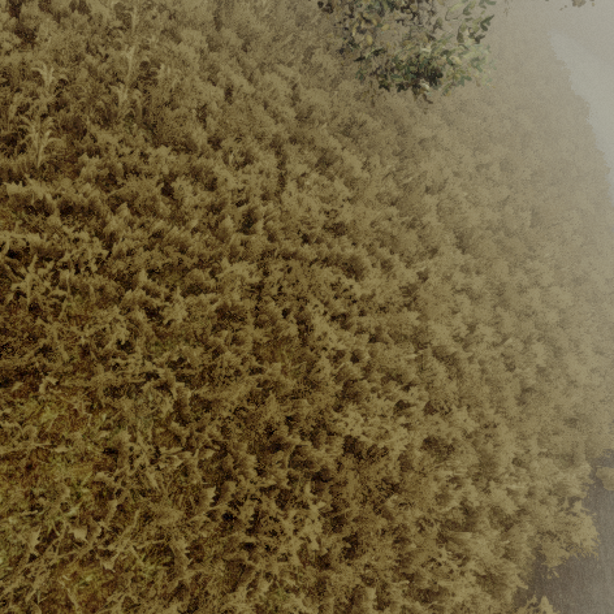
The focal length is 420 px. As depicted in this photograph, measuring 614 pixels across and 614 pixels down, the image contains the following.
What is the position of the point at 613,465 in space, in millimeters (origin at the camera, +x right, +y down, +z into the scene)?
(6784, 3476, 9867)

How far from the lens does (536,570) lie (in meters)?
7.16

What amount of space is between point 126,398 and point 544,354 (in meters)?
8.86

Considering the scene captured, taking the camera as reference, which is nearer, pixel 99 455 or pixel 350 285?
pixel 99 455

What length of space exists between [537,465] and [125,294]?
7.44 meters

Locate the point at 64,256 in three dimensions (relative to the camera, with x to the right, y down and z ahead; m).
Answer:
(-2.61, -0.55, 4.30)

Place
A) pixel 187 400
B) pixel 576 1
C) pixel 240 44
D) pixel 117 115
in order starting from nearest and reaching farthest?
pixel 187 400, pixel 117 115, pixel 240 44, pixel 576 1

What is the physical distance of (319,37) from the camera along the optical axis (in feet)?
29.4

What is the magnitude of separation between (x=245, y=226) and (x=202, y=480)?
3.69m

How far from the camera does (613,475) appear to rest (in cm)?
921

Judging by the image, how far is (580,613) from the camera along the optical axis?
737 centimetres

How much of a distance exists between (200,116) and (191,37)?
1582 mm

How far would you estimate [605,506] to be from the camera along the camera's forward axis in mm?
9028

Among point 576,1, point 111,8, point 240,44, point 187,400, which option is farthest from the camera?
point 576,1

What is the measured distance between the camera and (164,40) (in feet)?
22.5

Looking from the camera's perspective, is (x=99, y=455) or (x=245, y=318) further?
(x=245, y=318)

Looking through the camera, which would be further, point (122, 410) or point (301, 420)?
point (301, 420)

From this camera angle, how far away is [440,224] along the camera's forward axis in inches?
354

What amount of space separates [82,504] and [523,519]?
6.64m

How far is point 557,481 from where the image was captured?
8.12 m

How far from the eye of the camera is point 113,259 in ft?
16.4

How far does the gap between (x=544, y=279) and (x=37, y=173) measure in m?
10.8

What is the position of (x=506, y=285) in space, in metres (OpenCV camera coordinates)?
(4.63, -0.54, 9.96)
